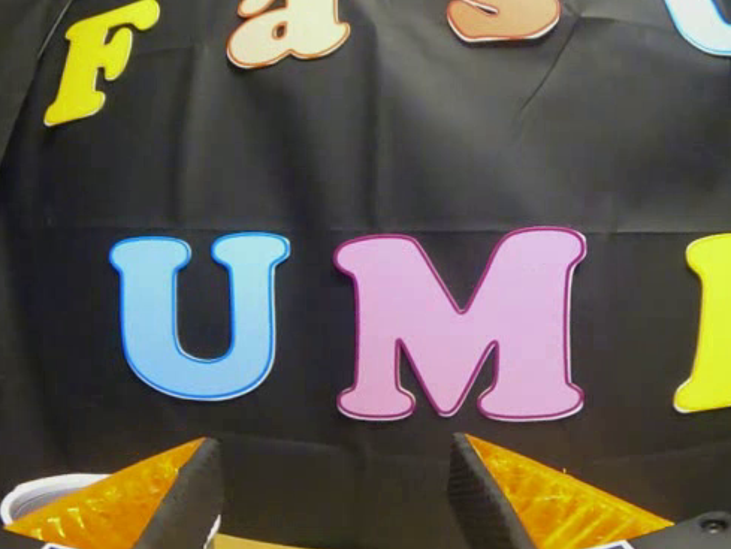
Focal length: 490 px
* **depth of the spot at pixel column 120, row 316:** 878mm
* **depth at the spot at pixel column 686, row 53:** 646mm
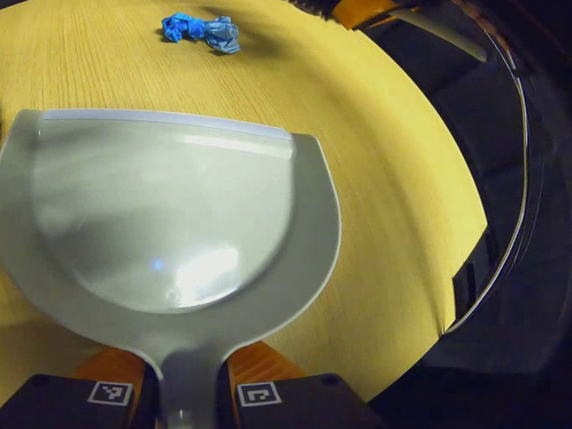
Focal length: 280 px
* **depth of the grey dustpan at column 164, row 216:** 138mm
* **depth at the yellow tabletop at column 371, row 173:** 269mm
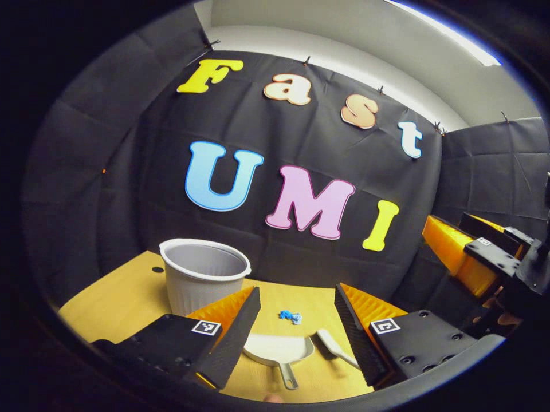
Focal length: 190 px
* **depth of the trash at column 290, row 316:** 528mm
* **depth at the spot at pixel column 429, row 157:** 739mm
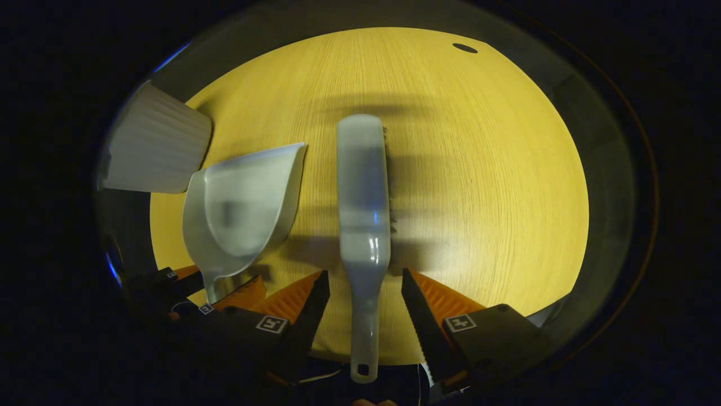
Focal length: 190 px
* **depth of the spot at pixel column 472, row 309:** 67mm
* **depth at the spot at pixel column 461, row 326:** 51mm
